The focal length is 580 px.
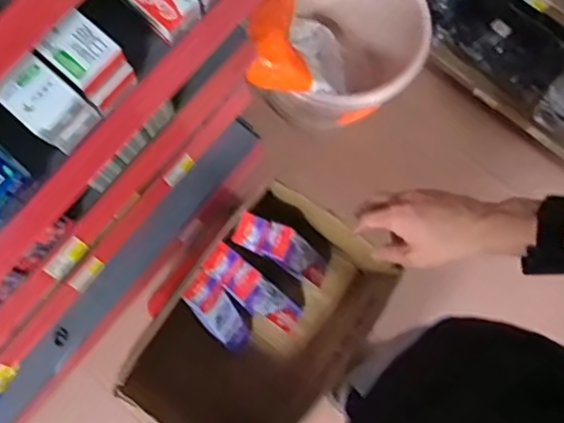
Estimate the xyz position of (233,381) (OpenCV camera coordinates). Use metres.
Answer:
(-0.078, 0.262, 0.920)

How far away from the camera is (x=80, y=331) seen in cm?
121.7

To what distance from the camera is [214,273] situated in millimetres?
810

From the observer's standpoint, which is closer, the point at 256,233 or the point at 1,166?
the point at 1,166

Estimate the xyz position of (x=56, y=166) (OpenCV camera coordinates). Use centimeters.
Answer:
(-23.3, -4.6, 57.6)

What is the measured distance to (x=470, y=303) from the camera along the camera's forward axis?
796mm

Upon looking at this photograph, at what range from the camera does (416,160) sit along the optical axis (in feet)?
5.323

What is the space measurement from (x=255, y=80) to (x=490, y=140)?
765 mm

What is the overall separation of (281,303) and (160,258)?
477 mm

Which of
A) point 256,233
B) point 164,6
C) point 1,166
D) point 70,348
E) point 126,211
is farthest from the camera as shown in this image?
point 70,348

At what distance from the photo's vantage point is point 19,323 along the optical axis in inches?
35.83

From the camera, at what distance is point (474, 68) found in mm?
1387

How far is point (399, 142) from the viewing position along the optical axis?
63.85 inches

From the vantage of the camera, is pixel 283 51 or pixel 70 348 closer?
pixel 283 51

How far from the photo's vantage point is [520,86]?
1364 mm

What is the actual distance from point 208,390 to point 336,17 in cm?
96.1

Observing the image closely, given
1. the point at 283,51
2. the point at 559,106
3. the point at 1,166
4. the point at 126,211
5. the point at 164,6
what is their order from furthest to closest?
the point at 559,106 → the point at 283,51 → the point at 126,211 → the point at 164,6 → the point at 1,166

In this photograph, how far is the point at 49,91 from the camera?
49.6 centimetres

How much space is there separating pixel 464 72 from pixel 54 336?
1.094 m

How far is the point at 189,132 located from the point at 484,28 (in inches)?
31.04

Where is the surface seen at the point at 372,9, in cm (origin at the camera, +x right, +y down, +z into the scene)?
(21.3, -48.2, 138.7)

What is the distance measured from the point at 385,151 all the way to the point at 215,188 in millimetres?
554
